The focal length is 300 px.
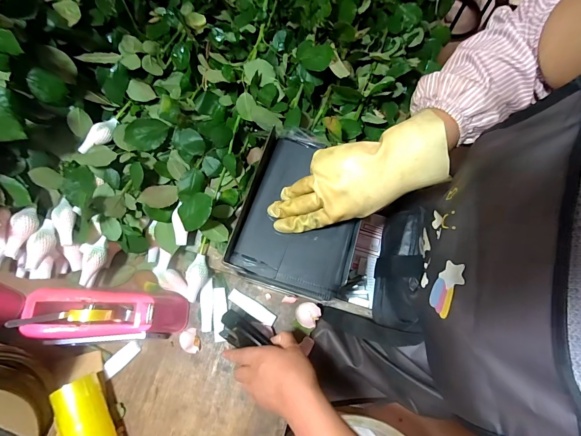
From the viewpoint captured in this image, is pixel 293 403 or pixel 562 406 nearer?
pixel 562 406

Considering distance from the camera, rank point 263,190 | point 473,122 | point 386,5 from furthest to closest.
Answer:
1. point 386,5
2. point 263,190
3. point 473,122

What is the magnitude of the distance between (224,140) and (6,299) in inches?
17.06

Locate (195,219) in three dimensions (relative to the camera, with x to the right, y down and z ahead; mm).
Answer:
(-145, 2, 466)

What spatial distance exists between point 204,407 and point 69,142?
486 millimetres

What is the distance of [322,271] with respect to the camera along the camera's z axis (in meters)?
0.392

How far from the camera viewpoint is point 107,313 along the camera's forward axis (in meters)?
0.449

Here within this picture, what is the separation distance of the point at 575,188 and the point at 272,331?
43.2 cm

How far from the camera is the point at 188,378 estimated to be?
494mm

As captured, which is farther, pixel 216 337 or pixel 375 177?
pixel 216 337

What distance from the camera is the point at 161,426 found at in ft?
1.553

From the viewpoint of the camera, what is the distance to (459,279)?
0.823ft

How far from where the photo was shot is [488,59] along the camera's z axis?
1.102 feet

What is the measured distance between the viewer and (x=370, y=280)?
0.522 metres

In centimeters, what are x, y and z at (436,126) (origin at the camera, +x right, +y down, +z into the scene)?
(15.4, -9.6, 32.1)

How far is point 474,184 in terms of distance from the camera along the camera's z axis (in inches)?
10.58

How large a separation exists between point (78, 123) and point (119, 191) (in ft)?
0.449

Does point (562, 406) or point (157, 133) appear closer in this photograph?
point (562, 406)

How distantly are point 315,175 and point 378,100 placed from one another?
23.1 cm

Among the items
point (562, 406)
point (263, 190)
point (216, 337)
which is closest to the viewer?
point (562, 406)

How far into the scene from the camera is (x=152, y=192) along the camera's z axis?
0.496m

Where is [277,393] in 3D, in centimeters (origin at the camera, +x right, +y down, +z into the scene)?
(-1.6, 21.9, 37.9)

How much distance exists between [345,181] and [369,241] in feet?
0.786
